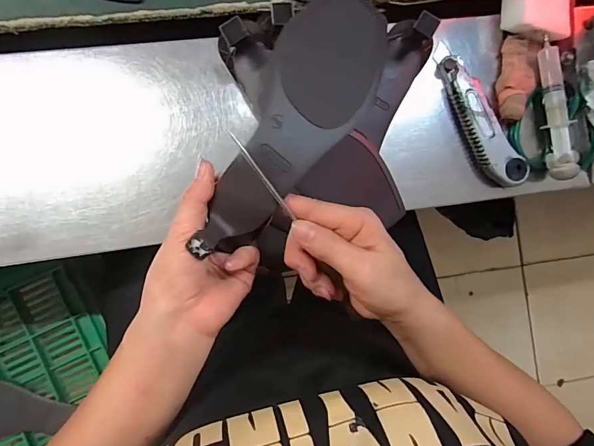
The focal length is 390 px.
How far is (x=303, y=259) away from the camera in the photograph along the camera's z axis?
11.36 inches

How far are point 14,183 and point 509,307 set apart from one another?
4.554ft

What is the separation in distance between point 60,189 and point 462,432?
1.232ft

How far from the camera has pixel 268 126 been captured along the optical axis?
268 mm

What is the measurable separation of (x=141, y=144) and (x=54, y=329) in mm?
391

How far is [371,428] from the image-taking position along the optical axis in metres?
0.225

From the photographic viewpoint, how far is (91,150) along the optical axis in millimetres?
363

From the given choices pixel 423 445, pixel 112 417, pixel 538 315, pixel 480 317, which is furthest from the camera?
pixel 538 315

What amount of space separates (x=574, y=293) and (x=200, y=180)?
1.619 metres

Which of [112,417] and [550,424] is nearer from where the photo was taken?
[112,417]

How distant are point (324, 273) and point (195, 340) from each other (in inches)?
4.16

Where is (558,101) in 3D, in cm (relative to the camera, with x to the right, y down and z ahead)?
(26.8, -12.6, 39.4)

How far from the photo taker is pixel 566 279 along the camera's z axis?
1.439m

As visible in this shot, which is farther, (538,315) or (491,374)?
(538,315)

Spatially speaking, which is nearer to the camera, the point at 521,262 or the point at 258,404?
the point at 258,404

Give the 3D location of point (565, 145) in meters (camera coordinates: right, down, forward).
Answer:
(0.276, -0.080, 0.395)

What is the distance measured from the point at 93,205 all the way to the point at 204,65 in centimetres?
17.3

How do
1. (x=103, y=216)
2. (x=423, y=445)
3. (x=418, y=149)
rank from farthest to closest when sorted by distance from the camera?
1. (x=418, y=149)
2. (x=103, y=216)
3. (x=423, y=445)

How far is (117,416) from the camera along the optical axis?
0.266 m

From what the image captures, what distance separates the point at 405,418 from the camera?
0.748 ft

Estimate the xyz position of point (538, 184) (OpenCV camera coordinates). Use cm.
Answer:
(27.2, -4.4, 43.5)

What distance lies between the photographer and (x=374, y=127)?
15.32 inches

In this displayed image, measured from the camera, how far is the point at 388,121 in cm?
39.4
